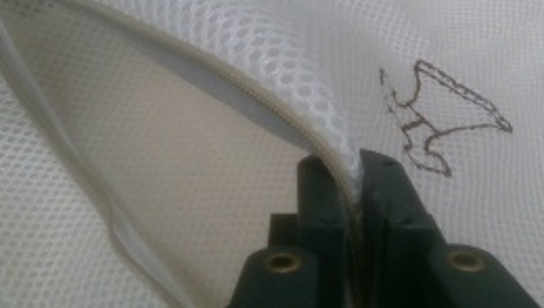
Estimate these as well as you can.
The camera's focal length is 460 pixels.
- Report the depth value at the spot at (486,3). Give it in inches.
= 10.0
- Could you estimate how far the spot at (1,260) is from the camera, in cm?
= 18.4
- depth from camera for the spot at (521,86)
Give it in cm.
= 23.5
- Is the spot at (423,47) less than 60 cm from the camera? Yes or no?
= yes
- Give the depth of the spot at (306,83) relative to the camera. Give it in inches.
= 4.6
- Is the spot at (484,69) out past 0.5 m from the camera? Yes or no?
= no
